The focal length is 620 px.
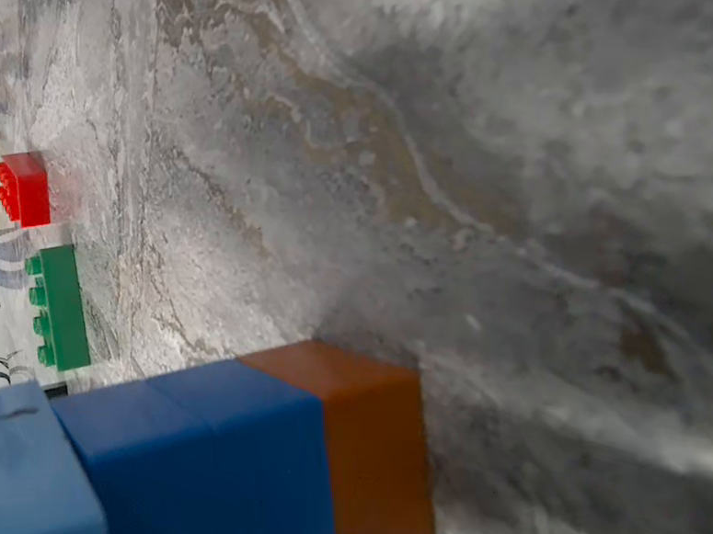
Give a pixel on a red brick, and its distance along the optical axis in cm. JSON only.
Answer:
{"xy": [24, 188], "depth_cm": 33.4}

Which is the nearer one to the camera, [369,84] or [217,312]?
[369,84]

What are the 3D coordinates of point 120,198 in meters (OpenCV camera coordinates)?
(-0.092, -0.026, 0.234)

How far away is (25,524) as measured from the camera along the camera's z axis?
64mm

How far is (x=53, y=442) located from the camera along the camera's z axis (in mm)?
86

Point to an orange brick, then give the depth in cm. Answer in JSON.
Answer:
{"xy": [378, 460], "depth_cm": 11.1}

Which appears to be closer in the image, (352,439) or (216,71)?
(352,439)

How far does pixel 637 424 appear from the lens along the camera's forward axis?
0.293 ft

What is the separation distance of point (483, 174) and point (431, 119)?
1.2 centimetres

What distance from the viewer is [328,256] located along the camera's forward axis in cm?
13.0

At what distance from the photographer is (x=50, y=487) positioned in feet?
0.24

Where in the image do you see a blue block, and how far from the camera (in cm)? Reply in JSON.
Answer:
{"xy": [187, 516], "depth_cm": 9.0}

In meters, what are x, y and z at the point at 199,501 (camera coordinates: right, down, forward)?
(-0.023, 0.033, 0.091)

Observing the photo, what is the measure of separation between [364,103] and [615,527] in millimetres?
67

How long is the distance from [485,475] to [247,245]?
0.07m

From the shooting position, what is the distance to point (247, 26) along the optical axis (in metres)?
0.14

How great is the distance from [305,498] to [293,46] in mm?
81

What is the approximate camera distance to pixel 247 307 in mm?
161

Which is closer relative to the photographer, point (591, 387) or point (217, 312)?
point (591, 387)

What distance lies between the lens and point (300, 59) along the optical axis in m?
0.13
